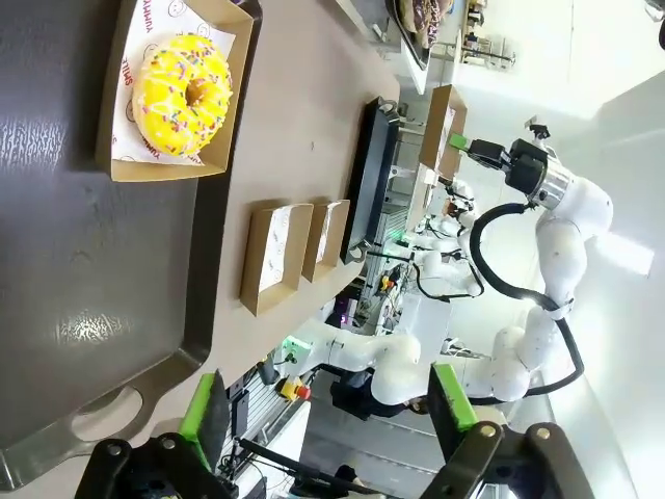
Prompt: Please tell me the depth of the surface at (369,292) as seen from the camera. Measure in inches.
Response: roughly 107.0 in

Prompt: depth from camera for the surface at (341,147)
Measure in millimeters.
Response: roughly 695 mm

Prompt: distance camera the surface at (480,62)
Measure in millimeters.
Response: roughly 3959 mm

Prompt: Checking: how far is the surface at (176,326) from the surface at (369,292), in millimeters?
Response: roughly 2405 mm

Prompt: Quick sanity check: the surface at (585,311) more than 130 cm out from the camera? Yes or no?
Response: yes

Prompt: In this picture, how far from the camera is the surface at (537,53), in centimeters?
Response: roughly 370.7 cm

